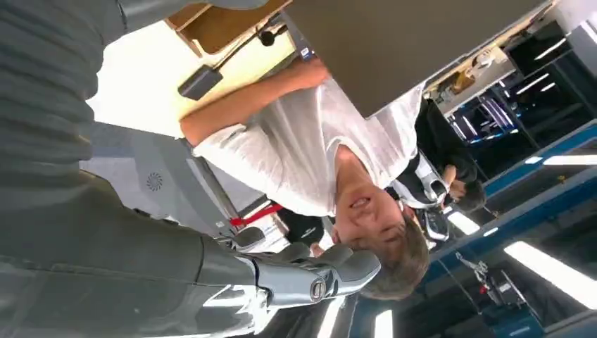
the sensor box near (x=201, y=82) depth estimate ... 0.512 m.
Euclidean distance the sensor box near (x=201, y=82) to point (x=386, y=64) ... 0.311 m.
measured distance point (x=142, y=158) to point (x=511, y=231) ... 3.694 m.
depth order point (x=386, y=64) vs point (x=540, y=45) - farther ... Point (x=540, y=45).
